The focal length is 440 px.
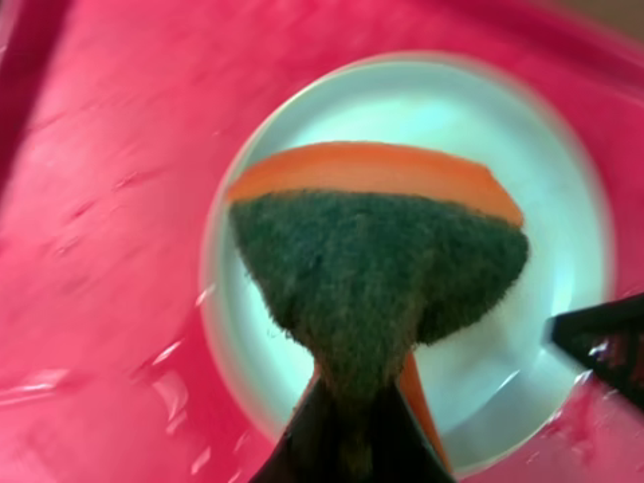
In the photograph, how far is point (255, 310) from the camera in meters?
0.20

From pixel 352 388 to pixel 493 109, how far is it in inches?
7.13

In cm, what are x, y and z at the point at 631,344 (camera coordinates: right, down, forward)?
(13.1, 4.4, 17.3)

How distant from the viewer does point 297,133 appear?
20.1cm

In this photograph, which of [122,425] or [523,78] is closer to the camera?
[122,425]

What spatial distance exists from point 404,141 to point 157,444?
0.570 feet

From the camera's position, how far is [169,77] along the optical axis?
19.6 centimetres

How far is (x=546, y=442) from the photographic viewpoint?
211mm

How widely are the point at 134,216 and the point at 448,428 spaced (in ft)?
0.57

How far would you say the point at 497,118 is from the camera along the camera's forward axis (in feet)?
0.70

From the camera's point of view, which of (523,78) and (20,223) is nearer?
(20,223)

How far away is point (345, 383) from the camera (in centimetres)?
8.1

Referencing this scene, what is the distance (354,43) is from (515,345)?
0.549 feet

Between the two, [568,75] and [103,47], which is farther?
[568,75]

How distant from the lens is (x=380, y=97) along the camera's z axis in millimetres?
204

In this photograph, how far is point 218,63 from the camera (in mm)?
199

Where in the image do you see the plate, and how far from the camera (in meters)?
[545, 175], 0.215 meters

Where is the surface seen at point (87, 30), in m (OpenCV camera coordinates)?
(-0.099, -0.090, 0.193)
